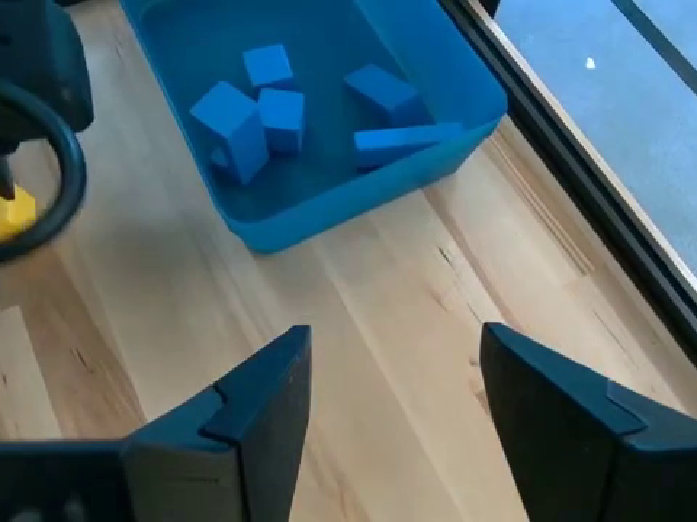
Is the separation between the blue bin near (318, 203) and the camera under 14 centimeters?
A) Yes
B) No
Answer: B
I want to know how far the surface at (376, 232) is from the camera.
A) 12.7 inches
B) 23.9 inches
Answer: A
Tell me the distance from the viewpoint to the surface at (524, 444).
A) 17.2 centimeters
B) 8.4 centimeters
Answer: B
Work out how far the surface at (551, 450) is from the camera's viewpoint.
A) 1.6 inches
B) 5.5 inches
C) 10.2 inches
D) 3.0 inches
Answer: D
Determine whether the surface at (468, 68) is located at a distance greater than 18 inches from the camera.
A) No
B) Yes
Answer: A
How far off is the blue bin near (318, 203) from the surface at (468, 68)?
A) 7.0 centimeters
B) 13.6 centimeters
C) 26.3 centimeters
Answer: B
